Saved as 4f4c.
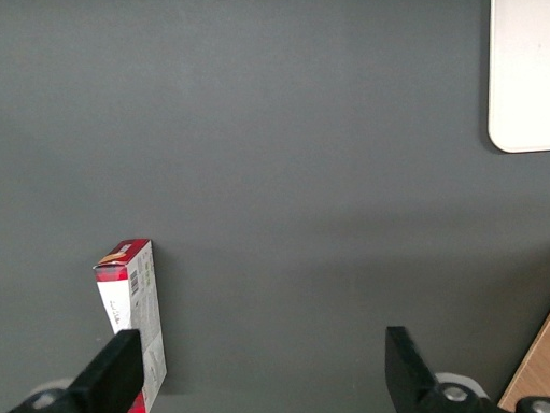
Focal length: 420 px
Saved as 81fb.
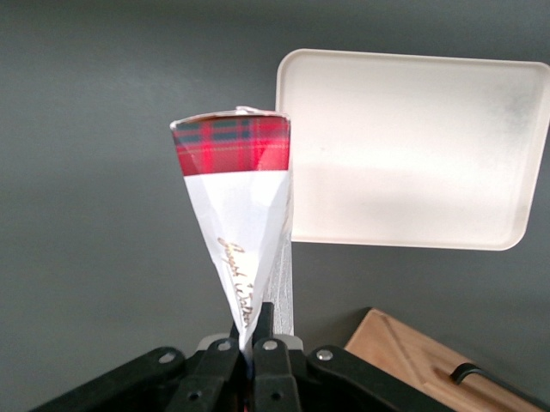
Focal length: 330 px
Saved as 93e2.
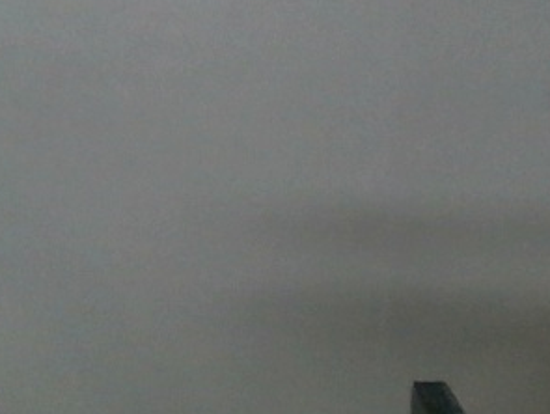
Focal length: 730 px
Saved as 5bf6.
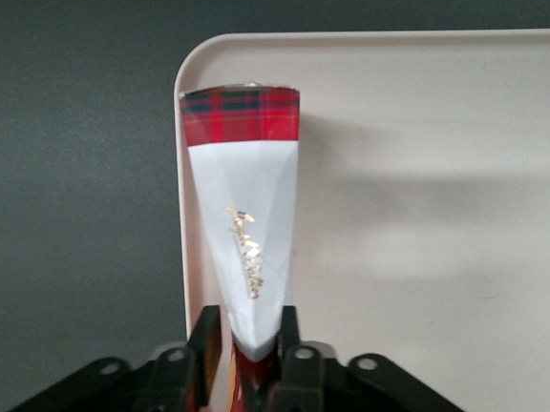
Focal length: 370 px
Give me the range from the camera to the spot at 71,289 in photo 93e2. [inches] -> Roughly 23.8 inches.
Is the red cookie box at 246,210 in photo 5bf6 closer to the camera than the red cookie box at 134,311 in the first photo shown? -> Yes.
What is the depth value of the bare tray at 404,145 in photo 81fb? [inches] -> Roughly 18.5 inches.
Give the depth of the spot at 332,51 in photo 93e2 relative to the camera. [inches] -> Roughly 21.8 inches.
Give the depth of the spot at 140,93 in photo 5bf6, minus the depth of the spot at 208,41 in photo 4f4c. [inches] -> -12.4 inches.
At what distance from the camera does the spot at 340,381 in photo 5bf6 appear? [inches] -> Roughly 4.3 inches.
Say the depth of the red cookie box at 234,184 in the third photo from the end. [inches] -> Roughly 5.1 inches.
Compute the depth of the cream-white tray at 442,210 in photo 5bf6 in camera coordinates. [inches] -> Roughly 9.0 inches.
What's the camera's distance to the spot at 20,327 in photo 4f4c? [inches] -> Roughly 25.1 inches.
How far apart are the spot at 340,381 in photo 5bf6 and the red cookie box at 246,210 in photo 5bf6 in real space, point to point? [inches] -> Roughly 2.4 inches.
